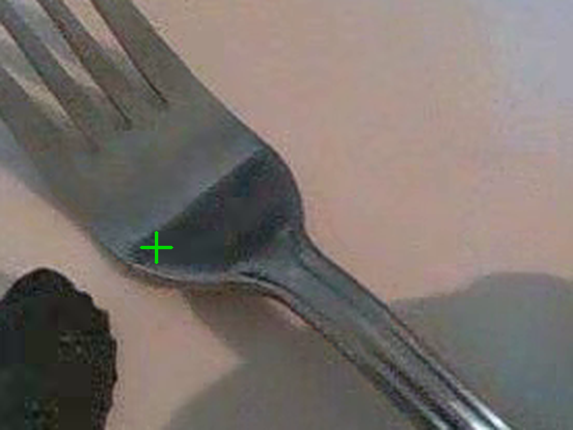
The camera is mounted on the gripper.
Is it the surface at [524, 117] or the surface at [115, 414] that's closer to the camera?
surface at [115, 414]
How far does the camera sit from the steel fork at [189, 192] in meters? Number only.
0.115
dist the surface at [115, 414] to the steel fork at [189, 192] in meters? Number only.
0.031
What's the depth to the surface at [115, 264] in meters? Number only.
0.117
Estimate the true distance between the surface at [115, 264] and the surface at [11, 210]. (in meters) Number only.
0.018
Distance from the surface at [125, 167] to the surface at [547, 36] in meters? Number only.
0.071
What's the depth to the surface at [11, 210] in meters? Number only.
0.121
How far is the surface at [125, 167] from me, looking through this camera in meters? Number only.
0.118
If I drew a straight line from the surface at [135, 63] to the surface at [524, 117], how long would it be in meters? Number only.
0.059
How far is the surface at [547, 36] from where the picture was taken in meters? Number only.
0.138
